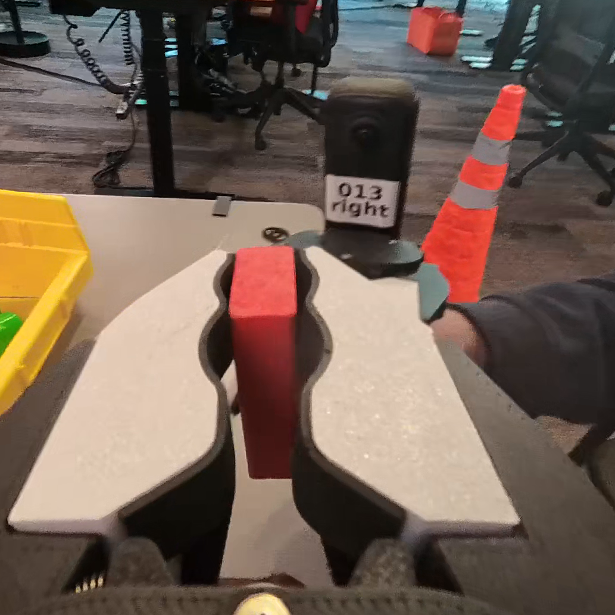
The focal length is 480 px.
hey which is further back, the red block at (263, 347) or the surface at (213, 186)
The surface at (213, 186).
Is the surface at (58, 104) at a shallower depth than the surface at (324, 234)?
No.
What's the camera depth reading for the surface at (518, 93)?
Approx. 43.1 inches.
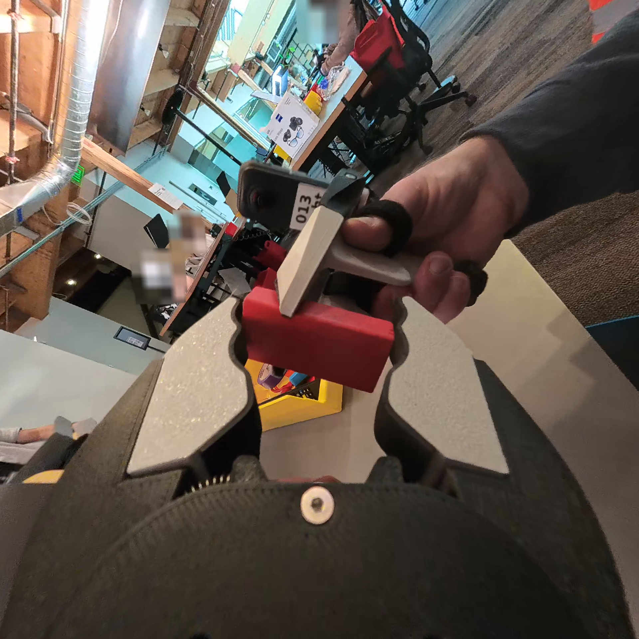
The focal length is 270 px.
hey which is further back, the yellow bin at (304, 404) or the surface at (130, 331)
The surface at (130, 331).
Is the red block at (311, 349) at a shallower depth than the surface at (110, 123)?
Yes.
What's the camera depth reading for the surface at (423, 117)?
Approx. 82.0 inches.
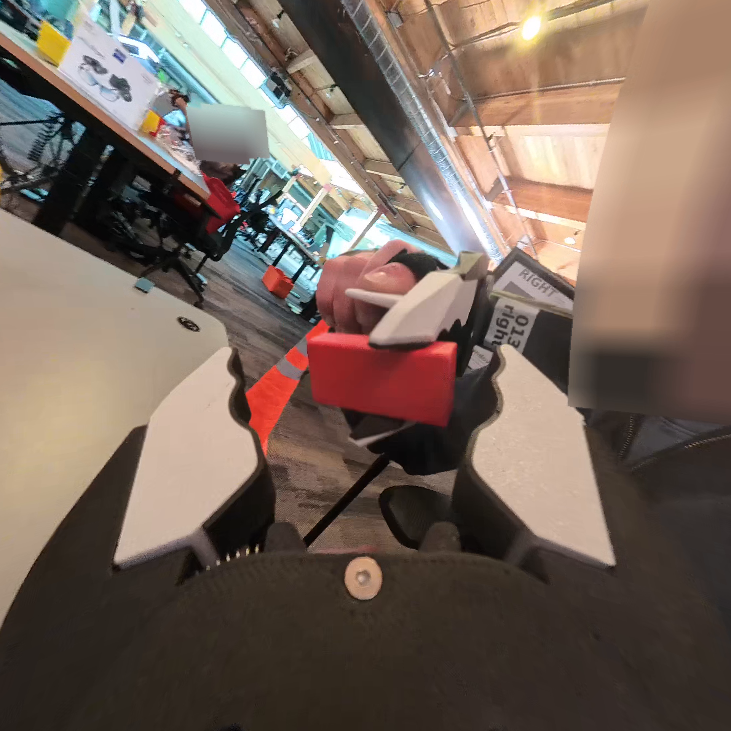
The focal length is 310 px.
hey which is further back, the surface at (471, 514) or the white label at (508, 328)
The white label at (508, 328).
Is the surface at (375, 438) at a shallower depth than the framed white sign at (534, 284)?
Yes.
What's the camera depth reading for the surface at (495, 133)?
Approx. 130.8 inches.
